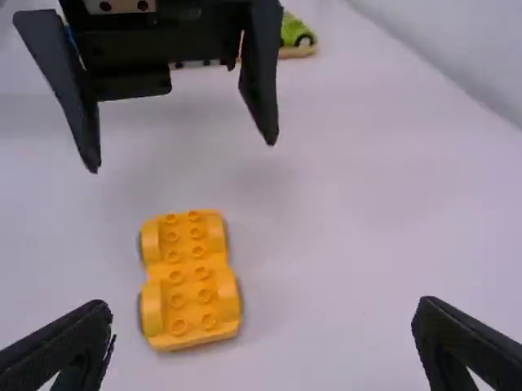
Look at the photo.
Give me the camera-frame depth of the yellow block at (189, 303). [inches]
The yellow block at (189, 303) sits about 7.6 inches away.
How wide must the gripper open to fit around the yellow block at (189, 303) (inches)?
I'd say 2.1 inches.
